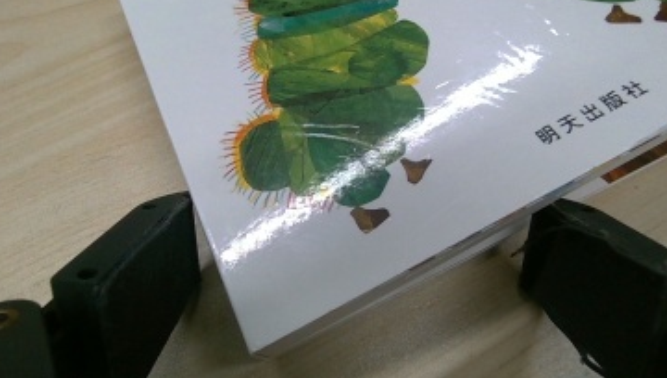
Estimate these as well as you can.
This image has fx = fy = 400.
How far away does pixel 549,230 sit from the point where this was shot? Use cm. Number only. 8.1
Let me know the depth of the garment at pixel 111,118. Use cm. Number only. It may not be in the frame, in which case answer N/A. N/A
